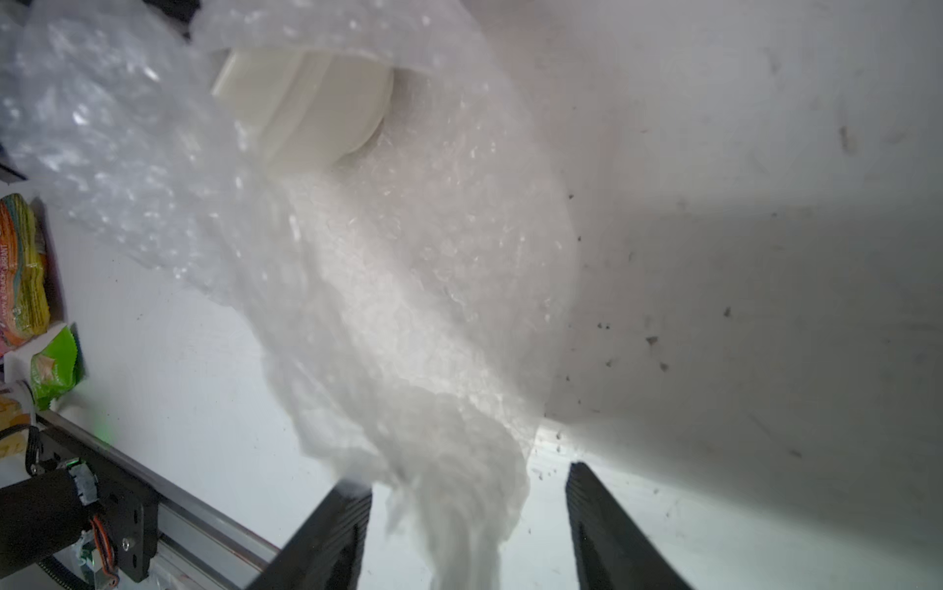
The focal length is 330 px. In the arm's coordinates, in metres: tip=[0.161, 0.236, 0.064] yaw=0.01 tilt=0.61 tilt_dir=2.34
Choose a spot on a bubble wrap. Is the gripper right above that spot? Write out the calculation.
Bubble wrap: pixel (394, 267)
Spot straight below the gripper: (523, 413)
Error right in the picture ~ -0.060 m
Error up in the picture ~ 0.060 m
Picture right, in the arm's axes = (cos(yaw), sin(yaw)) = (cos(0.01), sin(0.01)) = (1.000, 0.010)
Picture up, in the arm's axes = (-sin(yaw), cos(yaw)) = (-0.010, 1.000)
Move = error right * picture right + error up * picture up = -0.060 * (1.000, 0.010) + 0.060 * (-0.010, 1.000) = (-0.061, 0.059) m
Target = tip + move = (0.161, 0.236) + (-0.061, 0.059) = (0.100, 0.295) m
Length of the move = sqrt((-0.061)**2 + 0.059**2) = 0.085 m
Lined up (within 0.02 m)? 0.085 >= 0.02, so no
